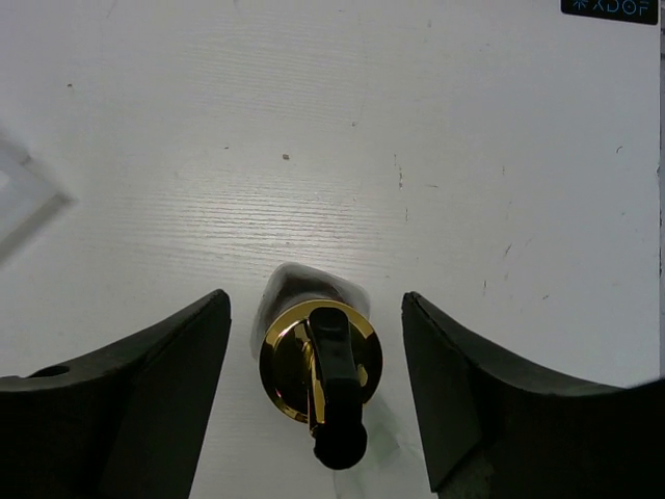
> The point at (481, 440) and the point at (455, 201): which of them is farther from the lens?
point at (455, 201)
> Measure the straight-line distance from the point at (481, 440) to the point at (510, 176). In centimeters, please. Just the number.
38.2
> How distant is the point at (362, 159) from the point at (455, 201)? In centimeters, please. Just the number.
10.0
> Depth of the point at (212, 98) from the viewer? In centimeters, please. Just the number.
38.1
